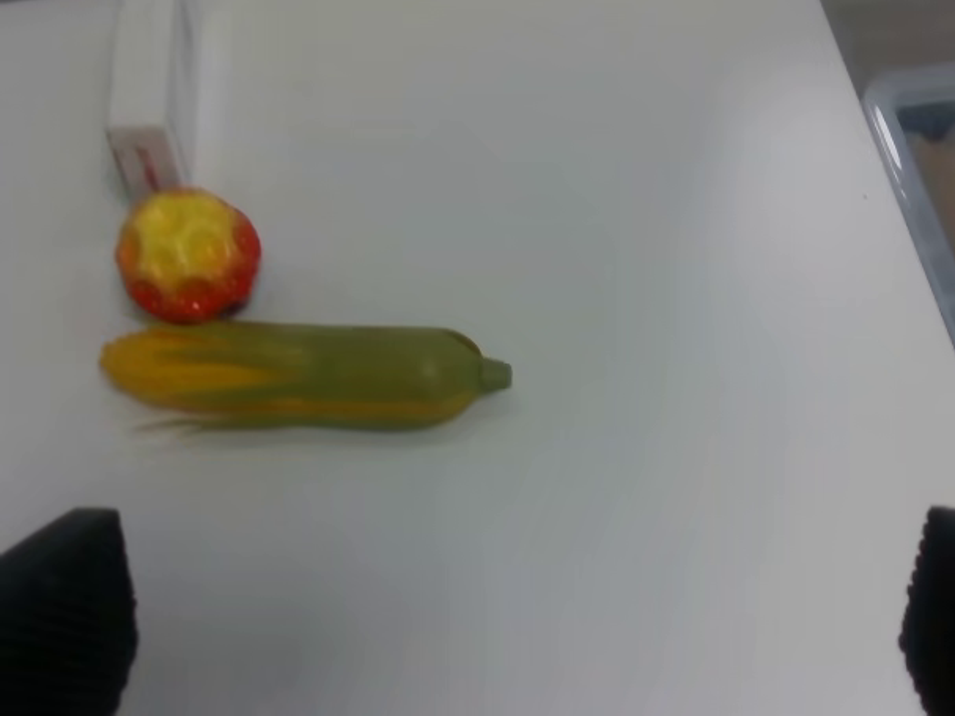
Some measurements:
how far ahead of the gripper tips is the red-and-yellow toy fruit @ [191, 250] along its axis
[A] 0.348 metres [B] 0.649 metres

A

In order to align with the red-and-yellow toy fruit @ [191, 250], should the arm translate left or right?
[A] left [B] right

A

